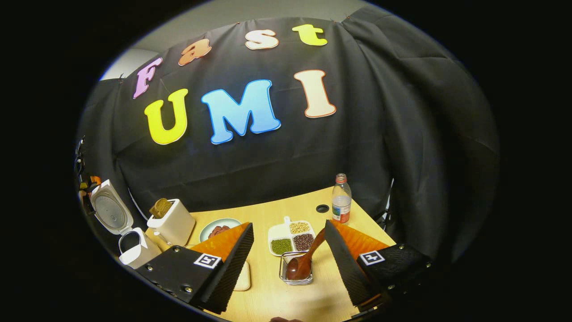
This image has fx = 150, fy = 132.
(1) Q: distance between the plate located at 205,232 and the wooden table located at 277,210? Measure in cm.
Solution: Roughly 33.8 cm.
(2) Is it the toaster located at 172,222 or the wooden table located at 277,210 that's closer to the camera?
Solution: The toaster.
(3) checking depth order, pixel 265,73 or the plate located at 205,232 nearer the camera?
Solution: The plate located at 205,232.
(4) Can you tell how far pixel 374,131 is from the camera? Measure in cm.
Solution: Roughly 68.4 cm.
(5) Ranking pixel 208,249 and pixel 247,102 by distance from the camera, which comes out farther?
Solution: Pixel 247,102.
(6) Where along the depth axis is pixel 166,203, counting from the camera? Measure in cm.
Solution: Roughly 42.1 cm.
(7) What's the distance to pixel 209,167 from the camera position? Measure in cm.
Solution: Roughly 68.2 cm.
